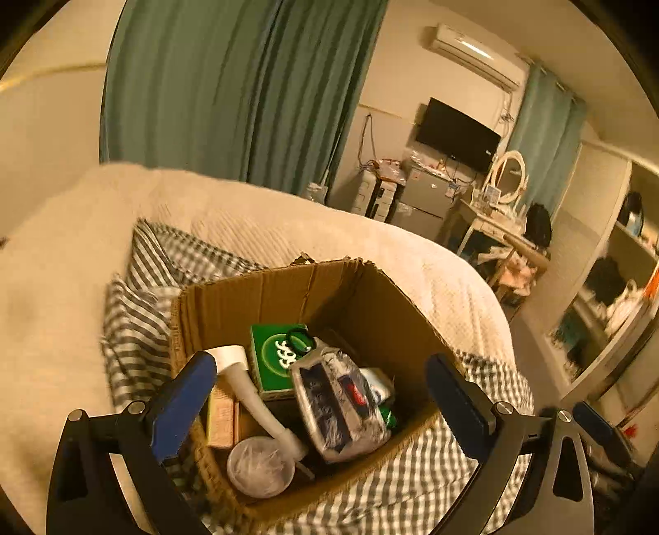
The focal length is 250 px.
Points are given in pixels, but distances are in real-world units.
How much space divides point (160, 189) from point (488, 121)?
7.987ft

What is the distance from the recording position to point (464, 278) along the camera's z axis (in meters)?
0.57

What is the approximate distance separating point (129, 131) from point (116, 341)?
1085 millimetres

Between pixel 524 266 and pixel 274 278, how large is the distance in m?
1.89

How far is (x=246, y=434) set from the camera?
0.21m

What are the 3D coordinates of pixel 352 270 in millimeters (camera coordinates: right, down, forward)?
(46, -16, 356)

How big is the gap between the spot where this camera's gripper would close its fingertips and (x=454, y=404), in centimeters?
7.5

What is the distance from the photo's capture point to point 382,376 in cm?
31.5

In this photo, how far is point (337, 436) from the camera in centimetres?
20.7

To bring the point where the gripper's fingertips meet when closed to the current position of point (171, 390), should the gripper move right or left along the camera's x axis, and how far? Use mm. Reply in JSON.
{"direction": "left", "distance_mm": 53}

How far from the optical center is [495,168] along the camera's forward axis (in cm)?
166.8

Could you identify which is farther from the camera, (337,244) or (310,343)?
(337,244)

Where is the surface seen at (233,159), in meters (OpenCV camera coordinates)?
(-0.779, -1.107, 2.018)

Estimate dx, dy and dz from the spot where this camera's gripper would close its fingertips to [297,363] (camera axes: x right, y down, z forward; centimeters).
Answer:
(-2.4, 5.5, 13.8)

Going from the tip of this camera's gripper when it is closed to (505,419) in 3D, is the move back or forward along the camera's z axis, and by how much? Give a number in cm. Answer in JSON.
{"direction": "back", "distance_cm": 7.5}

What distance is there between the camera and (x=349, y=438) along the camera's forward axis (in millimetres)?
204

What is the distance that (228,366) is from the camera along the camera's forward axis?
0.803 ft

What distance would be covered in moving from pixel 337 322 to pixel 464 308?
308 millimetres

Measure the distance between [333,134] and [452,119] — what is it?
3.455 feet

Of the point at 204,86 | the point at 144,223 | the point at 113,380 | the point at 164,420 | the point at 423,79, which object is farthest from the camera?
the point at 423,79

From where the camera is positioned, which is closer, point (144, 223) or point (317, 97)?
point (144, 223)

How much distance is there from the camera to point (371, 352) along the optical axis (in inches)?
14.64

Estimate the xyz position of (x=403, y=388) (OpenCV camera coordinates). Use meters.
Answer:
(0.118, 0.152, 0.324)

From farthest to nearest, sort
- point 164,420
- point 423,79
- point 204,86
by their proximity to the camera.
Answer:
point 423,79 → point 204,86 → point 164,420

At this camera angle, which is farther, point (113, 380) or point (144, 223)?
point (144, 223)

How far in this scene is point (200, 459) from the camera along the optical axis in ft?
0.41

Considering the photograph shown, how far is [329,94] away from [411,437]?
2.34 m
